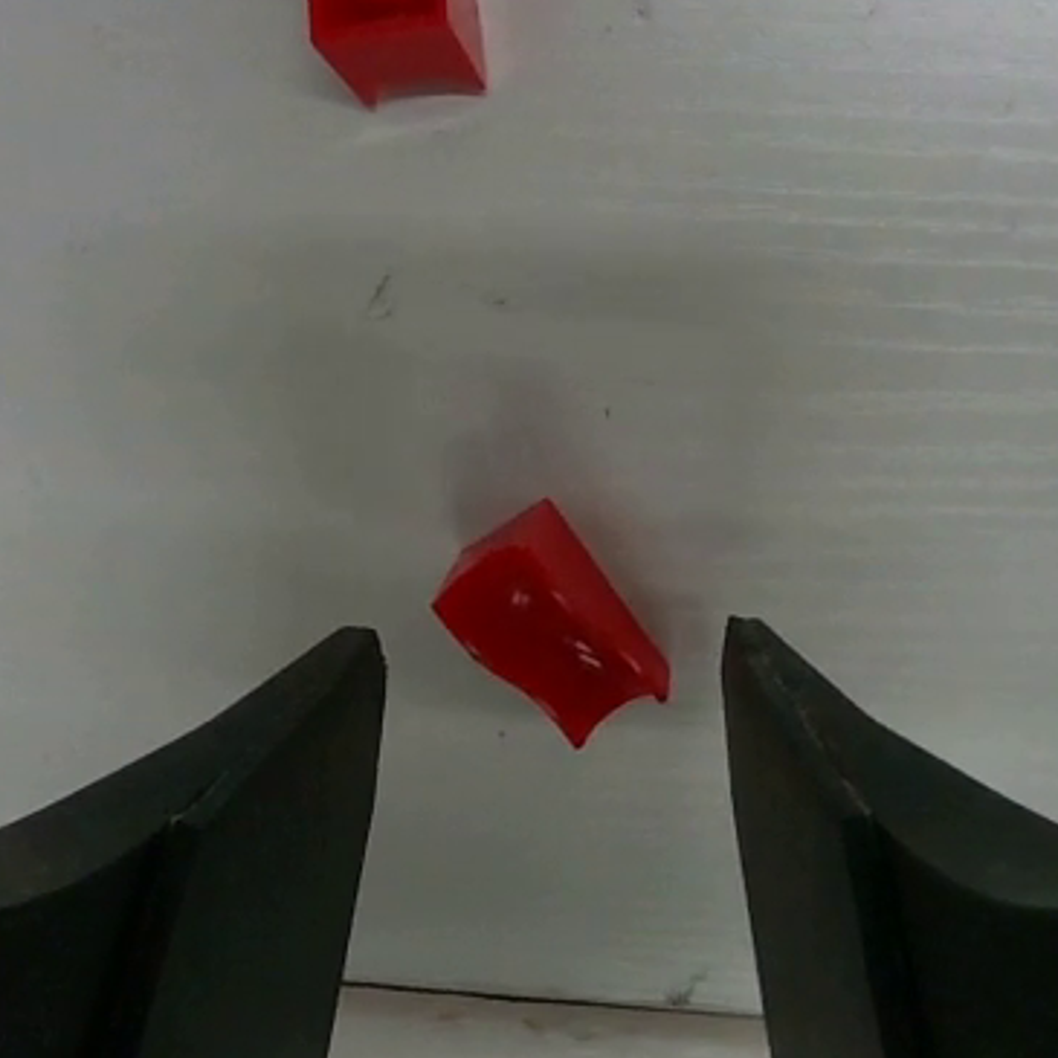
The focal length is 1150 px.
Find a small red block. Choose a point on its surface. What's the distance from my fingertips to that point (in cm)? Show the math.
Where the fingertips would meet: pixel (550, 647), depth ≈ 14.9 cm
Small red block: pixel (523, 598), depth ≈ 15.1 cm
Ahead = object depth - fingertip depth = 15.1 - 14.9 = 0.2 cm
Right of the fingertips ≈ -0.4 cm
Down from the fingertips ≈ -0.6 cm
Distance = sqrt(ahead^2 + right^2 + down^2) = sqrt(0.2^2 + (-0.4)^2 + (-0.6)^2) = 0.7 cm
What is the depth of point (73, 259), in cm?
15.7
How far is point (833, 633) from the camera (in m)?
0.164
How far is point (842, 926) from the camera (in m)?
0.077
